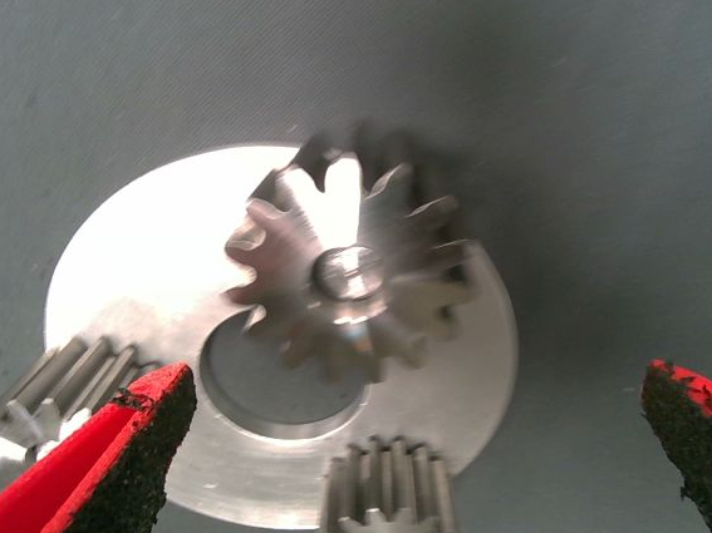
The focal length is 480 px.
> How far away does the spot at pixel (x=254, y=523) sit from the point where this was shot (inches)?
6.6
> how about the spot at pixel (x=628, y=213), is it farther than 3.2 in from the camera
yes
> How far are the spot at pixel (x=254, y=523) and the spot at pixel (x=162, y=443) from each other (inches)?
4.0
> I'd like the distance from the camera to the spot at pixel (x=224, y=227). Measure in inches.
4.8
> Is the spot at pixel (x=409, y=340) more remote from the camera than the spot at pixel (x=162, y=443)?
yes
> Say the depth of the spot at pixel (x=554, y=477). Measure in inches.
6.7
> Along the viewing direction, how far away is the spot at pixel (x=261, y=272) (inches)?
4.1
